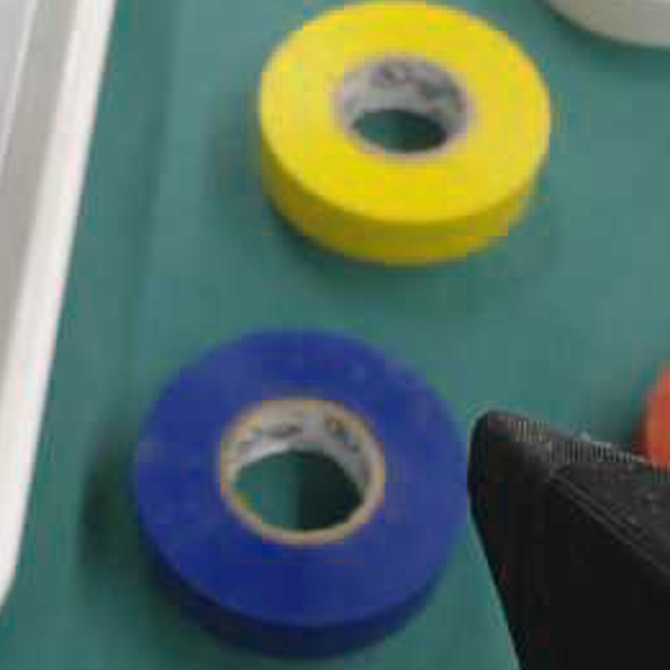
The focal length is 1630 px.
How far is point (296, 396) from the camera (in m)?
0.372
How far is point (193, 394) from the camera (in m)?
0.372
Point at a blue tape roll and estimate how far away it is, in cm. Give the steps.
Position in the image: (278, 591)
Edge pixels: (149, 419), (443, 566)
Size in pixels = √((443 − 149)² + (566 − 419)²) = 329 px
True size ≈ 7.3 cm
Distance from the camera = focal length × true size / size in pixels = 1630 × 7.3 / 329 = 36.2 cm
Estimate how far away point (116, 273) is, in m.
0.412
